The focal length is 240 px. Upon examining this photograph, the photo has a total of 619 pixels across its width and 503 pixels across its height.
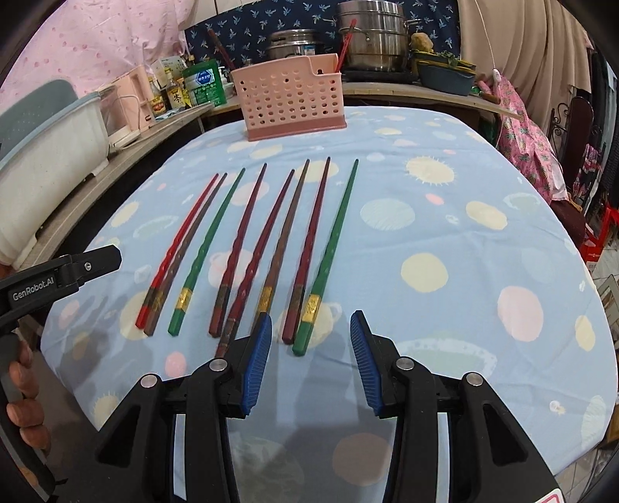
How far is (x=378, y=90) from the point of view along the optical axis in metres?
0.554

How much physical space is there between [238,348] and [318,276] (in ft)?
0.287

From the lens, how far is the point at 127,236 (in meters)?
0.256

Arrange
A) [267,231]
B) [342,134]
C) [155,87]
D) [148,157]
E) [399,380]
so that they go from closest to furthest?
1. [399,380]
2. [267,231]
3. [342,134]
4. [148,157]
5. [155,87]

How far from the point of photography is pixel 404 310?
14.2cm

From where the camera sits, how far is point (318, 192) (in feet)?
0.785

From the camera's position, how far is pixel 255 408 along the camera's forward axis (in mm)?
113

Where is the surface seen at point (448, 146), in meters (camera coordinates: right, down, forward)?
(0.213, -0.177, 0.298)

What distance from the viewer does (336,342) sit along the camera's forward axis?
13.5 cm

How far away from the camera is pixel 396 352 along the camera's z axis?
0.085m

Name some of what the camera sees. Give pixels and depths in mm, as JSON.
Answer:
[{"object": "blue basin", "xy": [444, 77], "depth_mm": 541}, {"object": "pink perforated holder", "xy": [293, 100], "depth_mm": 345}]

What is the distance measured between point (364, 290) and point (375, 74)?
88.9 cm

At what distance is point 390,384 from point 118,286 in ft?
0.864

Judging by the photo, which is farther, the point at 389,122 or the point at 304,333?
the point at 389,122

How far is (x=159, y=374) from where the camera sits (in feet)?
0.425

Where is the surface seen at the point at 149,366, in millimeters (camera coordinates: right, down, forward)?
(-119, 78, 134)

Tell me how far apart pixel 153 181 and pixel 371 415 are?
0.481m

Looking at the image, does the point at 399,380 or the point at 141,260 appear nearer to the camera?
the point at 399,380
